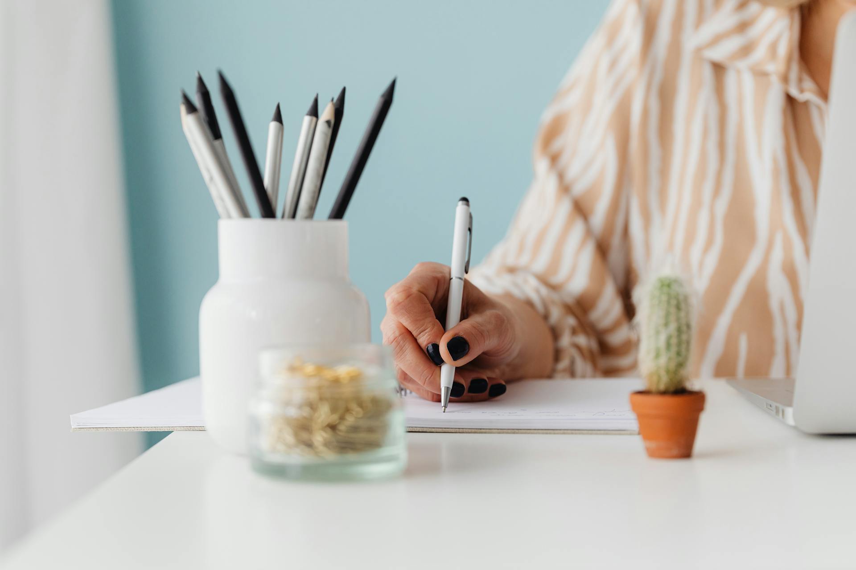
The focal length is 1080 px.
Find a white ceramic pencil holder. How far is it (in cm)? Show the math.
Pixel: (271, 308)
Edge pixels: (206, 428), (323, 221)
Size in the image = √((323 - 206)² + (428 - 221)²) = 238 px
True size ≈ 12.1 cm
Distance = focal length × true size / size in the image = 1080 × 12.1 / 238 = 54.9 cm
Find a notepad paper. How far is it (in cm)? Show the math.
Pixel: (417, 412)
Edge pixels: (71, 416), (627, 408)
Size in the image = √((627 - 71)² + (416 - 408)²) = 556 px
True size ≈ 34.2 cm
Distance = focal length × true size / size in the image = 1080 × 34.2 / 556 = 66.4 cm
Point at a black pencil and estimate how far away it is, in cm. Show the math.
Pixel: (245, 148)
Edge pixels: (219, 71), (269, 216)
Size in the image = √((269 - 219)² + (216 - 71)²) = 153 px
True size ≈ 7.7 cm
Distance = focal length × true size / size in the image = 1080 × 7.7 / 153 = 54.4 cm
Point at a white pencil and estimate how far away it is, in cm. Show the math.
Pixel: (220, 145)
Edge pixels: (196, 73), (242, 217)
Size in the image = √((242 - 196)² + (217 - 73)²) = 151 px
True size ≈ 7.6 cm
Distance = focal length × true size / size in the image = 1080 × 7.6 / 151 = 54.4 cm
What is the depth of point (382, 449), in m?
0.502
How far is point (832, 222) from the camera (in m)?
0.550
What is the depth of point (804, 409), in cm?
59.7
